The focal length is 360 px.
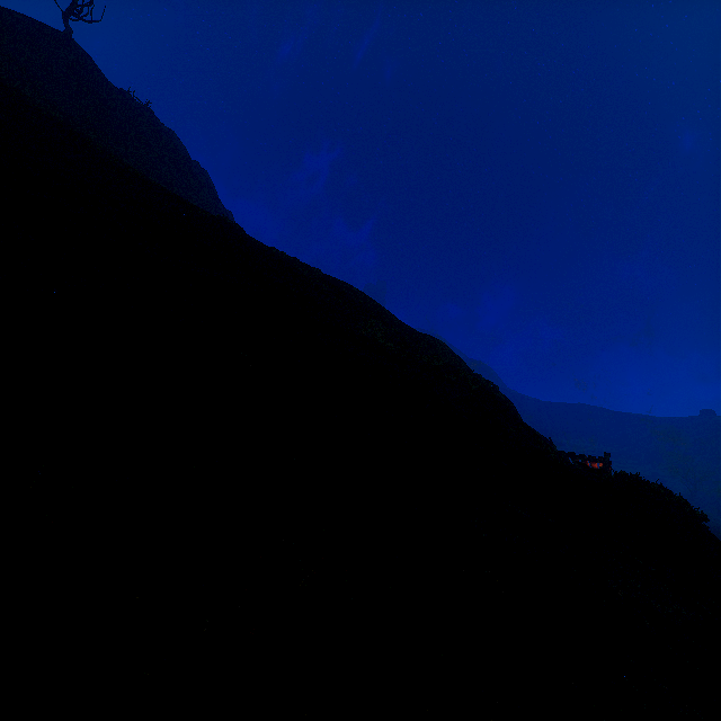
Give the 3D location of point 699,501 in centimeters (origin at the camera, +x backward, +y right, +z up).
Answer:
(-5959, 5596, -2337)

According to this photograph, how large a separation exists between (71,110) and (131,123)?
4.46 metres

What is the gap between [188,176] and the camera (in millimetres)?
27828

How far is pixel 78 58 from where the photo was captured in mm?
21594

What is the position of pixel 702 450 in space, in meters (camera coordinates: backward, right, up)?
(-76.69, 72.73, -19.05)

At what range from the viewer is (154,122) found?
26469mm

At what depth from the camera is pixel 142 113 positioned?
2541 cm

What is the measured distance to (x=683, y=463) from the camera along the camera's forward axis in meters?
76.3

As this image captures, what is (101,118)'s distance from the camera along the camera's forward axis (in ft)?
68.1

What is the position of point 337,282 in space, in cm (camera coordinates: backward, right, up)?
(-1328, -85, 288)

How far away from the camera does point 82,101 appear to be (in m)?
20.6

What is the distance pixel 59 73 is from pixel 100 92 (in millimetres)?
1996

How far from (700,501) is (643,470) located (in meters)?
17.8

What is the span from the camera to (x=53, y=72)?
20.0m

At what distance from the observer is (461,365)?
16.4 m
